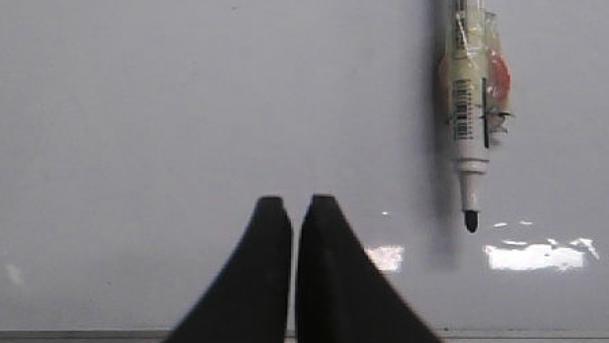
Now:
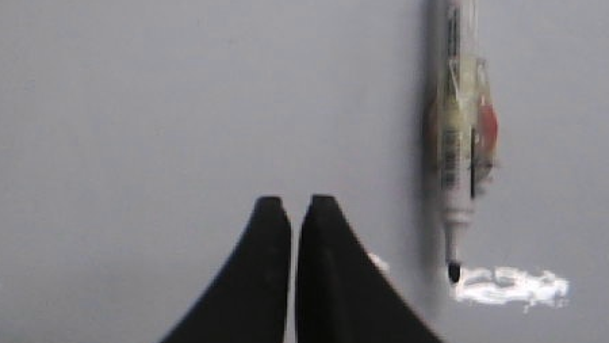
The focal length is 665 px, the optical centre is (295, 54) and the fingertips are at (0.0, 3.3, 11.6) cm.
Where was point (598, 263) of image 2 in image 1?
out of view
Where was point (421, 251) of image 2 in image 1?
[436, 202]
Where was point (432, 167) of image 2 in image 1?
[444, 120]
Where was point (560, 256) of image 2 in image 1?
[581, 199]
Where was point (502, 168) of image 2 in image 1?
[517, 118]
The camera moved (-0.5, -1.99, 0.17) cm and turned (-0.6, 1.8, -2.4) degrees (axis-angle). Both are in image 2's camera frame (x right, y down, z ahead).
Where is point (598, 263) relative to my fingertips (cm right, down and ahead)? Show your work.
Match in image 1: out of view, so can't triangulate
Depth by eye ≈ 28.5 cm
Right of the camera ≈ 12.8 cm
Down from the camera ≈ 8.8 cm
From the fingertips = (right, down, depth) - fingertips = (12.8, 8.8, 28.5) - (0.0, 3.3, 11.6) = (12.8, 5.5, 16.9) cm
Between the fingers? no
